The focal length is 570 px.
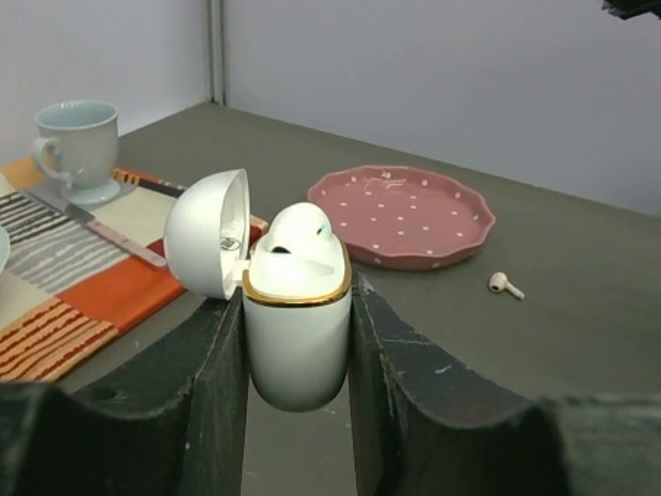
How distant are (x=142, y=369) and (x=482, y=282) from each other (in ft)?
1.601

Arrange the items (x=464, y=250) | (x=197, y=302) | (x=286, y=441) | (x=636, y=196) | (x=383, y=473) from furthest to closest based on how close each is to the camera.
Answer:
1. (x=636, y=196)
2. (x=464, y=250)
3. (x=197, y=302)
4. (x=286, y=441)
5. (x=383, y=473)

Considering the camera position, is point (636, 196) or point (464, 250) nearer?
point (464, 250)

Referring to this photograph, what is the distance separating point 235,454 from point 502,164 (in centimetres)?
73.6

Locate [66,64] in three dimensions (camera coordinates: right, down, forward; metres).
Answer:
(-0.341, -0.236, 0.700)

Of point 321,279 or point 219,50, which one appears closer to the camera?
point 321,279

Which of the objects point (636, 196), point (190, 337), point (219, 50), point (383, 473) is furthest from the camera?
point (219, 50)

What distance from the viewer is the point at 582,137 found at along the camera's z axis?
718 mm

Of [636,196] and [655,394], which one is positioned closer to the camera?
[655,394]

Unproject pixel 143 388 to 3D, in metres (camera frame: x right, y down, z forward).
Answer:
(-0.025, 0.019, 0.077)

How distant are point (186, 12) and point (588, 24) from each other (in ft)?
1.872

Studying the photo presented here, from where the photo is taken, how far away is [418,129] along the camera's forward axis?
82.4 centimetres

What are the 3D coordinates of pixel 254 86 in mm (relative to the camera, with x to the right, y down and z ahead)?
(-128, -270, 936)

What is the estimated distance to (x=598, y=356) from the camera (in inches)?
18.37

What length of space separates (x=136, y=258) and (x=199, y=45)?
509 millimetres

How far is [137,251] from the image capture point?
533 millimetres

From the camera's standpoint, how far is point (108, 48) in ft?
2.461

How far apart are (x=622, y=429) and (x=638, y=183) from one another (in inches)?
30.44

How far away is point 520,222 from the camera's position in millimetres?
643

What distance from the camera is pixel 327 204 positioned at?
62.9 cm

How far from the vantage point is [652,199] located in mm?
715

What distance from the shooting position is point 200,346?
96 millimetres

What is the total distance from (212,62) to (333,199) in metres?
0.446
